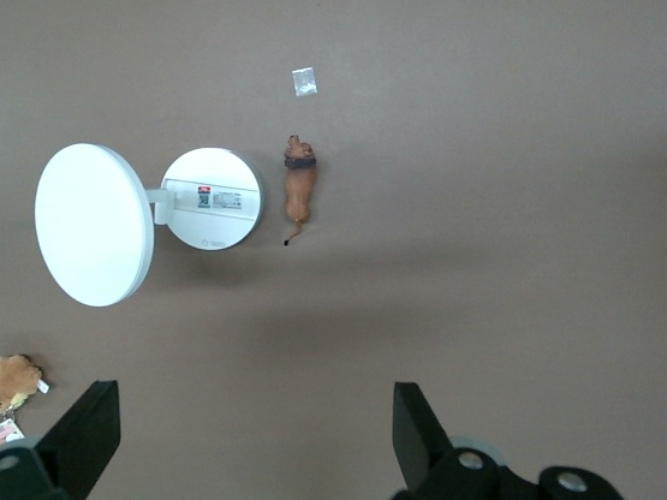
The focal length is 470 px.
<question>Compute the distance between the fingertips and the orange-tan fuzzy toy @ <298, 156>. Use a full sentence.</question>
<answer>The straight-line distance between the gripper tips and the orange-tan fuzzy toy @ <298, 156> is 0.335 meters.</answer>
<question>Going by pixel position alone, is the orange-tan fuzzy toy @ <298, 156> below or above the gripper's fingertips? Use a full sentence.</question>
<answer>The orange-tan fuzzy toy @ <298, 156> appears above the gripper's fingertips in the picture.</answer>
